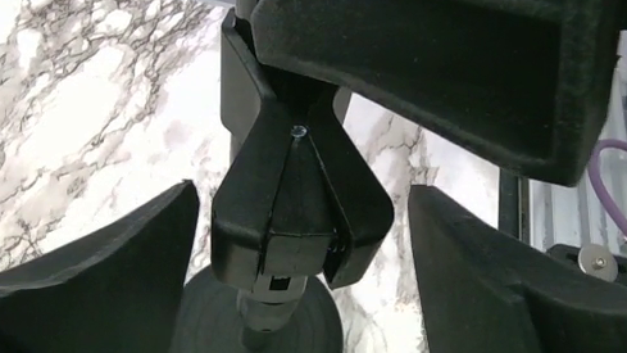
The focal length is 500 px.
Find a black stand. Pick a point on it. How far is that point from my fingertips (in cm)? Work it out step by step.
Where the fingertips would meet: at (306, 199), depth ≈ 14.9 cm
Black stand: at (303, 209), depth ≈ 11.1 cm
Ahead = object depth - fingertip depth = 11.1 - 14.9 = -3.8 cm
Right of the fingertips ≈ 0.1 cm
Down from the fingertips ≈ -0.2 cm
Distance = √(ahead² + right² + down²) = √((-3.8)² + 0.1² + (-0.2)²) = 3.8 cm
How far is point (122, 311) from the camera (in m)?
0.094
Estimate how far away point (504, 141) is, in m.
0.075
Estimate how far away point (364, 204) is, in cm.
11.2
